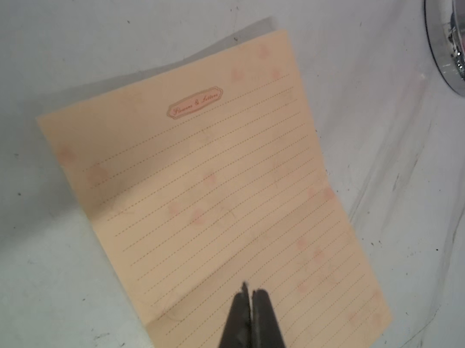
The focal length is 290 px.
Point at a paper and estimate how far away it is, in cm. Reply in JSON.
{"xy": [189, 155], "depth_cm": 16.2}
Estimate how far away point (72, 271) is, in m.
0.133
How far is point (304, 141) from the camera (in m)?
0.204
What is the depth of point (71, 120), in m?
0.134
